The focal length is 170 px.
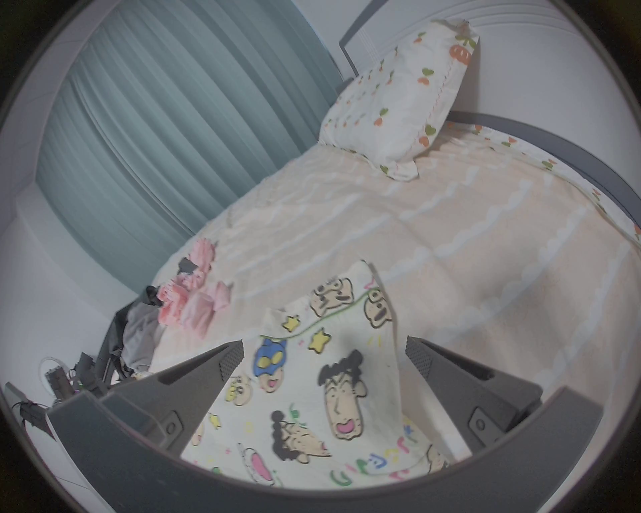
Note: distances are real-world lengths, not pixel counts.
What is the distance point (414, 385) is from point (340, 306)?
93 millimetres

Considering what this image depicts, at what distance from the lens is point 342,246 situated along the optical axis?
0.228 metres

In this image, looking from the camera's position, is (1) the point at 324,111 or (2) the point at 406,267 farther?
(1) the point at 324,111

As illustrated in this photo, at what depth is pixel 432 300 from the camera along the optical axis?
0.132 m

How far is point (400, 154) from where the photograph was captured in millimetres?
276

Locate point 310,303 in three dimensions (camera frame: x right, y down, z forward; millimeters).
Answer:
(-11, 52, 192)

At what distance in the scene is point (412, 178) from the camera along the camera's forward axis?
0.257 metres

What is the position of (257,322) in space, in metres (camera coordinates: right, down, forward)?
(-0.085, 0.089, 0.219)

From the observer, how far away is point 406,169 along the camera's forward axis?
0.273 meters

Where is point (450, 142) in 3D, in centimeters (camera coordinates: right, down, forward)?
(27.0, -23.7, 26.4)

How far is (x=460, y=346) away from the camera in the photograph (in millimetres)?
98

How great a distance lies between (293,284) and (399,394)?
0.178m

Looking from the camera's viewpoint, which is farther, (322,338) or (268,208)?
(268,208)

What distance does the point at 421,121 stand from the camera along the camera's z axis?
0.236 meters

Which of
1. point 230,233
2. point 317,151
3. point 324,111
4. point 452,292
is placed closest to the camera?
point 452,292

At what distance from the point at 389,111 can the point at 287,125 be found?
1.055 m

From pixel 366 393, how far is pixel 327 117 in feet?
2.884

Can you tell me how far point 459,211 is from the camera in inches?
6.93

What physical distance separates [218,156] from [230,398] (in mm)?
1395

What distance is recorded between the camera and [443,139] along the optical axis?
27.7 centimetres

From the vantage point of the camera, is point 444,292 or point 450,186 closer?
point 444,292

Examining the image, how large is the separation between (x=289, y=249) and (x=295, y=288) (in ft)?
0.289

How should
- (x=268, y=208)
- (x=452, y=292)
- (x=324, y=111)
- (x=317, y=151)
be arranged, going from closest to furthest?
(x=452, y=292)
(x=268, y=208)
(x=317, y=151)
(x=324, y=111)
